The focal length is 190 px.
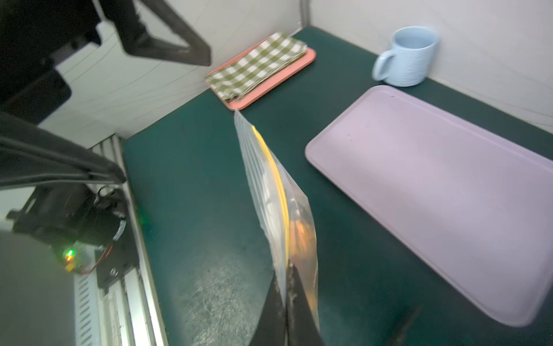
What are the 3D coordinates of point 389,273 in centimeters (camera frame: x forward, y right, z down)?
(29.2, 16.0, 14.7)

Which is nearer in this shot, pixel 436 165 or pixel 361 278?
pixel 361 278

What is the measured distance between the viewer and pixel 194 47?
16.5 centimetres

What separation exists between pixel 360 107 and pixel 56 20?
48.5 centimetres

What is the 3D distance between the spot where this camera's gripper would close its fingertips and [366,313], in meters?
0.254

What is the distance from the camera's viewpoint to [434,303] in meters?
0.266

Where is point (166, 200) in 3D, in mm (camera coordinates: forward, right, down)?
(433, -260, 65)

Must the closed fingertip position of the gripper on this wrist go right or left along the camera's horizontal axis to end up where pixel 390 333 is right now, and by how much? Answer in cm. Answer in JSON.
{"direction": "right", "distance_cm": 14.1}

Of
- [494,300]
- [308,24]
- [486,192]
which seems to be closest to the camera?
[494,300]

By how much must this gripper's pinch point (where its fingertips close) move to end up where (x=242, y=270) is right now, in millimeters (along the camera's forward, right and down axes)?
(235, -69, 111)

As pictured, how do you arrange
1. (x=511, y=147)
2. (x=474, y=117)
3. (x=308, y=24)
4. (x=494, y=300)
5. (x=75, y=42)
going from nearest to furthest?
(x=75, y=42) → (x=494, y=300) → (x=511, y=147) → (x=474, y=117) → (x=308, y=24)

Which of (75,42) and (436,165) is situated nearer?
(75,42)

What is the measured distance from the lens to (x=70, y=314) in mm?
343

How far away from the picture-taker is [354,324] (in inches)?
10.61

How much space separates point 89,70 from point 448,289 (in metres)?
0.822

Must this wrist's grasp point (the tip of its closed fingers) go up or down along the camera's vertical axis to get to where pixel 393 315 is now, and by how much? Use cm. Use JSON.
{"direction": "down", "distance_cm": 13.8}

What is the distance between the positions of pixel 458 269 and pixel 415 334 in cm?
10.7

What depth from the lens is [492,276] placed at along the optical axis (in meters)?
0.269

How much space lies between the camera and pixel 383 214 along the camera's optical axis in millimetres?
335

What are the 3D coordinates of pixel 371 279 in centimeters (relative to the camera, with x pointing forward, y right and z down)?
(29.3, 13.3, 15.5)

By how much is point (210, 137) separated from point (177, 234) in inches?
9.36

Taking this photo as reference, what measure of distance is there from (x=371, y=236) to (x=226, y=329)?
26.4 centimetres

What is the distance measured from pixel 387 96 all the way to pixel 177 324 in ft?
1.976

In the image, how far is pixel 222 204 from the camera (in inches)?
15.86

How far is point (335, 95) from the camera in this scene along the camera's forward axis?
1.680 feet

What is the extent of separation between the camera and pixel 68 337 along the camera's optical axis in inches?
12.79

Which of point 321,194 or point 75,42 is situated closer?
point 75,42
